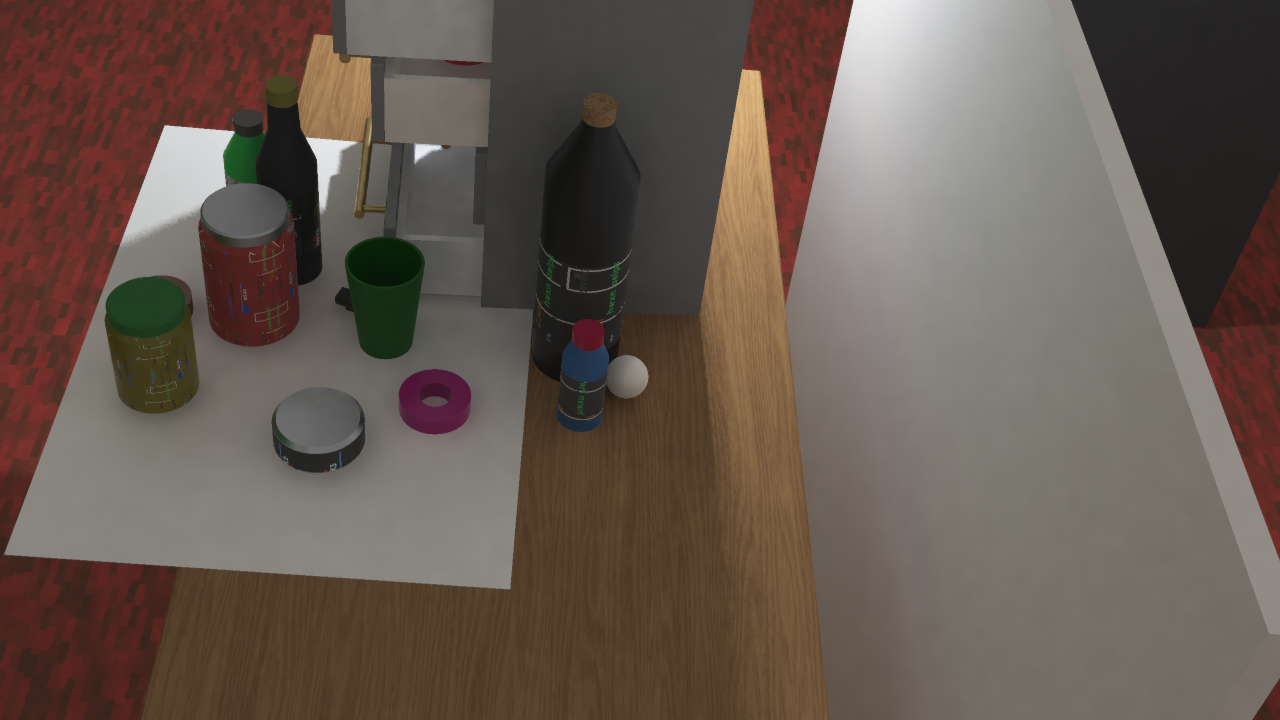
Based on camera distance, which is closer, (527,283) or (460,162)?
(527,283)

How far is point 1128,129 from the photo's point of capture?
8.243 ft

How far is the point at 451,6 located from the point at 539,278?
273mm

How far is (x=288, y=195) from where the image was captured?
156.9 centimetres

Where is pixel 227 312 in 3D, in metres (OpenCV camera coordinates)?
(-0.401, -0.046, 1.547)

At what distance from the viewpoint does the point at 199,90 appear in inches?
118.77

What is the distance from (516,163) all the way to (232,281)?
0.961 ft

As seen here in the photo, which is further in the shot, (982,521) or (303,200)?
(303,200)

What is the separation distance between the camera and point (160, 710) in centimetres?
128.1

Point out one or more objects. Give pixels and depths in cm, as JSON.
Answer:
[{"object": "bottle", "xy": [585, 235], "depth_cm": 145.6}, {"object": "cup", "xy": [385, 306], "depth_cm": 152.8}]

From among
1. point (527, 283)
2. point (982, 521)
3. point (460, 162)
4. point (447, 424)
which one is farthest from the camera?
point (460, 162)

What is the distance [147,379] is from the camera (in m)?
1.467

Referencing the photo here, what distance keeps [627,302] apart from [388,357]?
256 millimetres

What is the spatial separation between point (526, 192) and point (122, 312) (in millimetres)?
394

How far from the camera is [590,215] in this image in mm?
1440

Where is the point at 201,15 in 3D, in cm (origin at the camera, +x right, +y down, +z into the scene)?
(-88.1, -69.2, 319.5)

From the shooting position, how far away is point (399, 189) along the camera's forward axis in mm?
1641

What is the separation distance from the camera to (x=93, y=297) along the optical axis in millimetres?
2590
